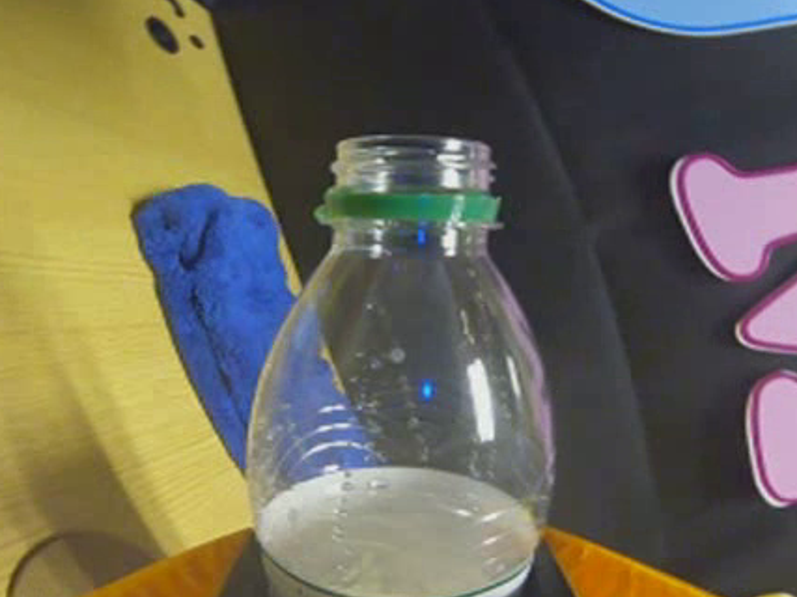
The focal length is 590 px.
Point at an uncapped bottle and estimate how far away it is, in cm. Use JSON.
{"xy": [402, 454], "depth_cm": 9.9}
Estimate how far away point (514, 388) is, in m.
0.105
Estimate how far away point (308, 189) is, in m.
0.534
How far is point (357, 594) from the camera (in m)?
0.099
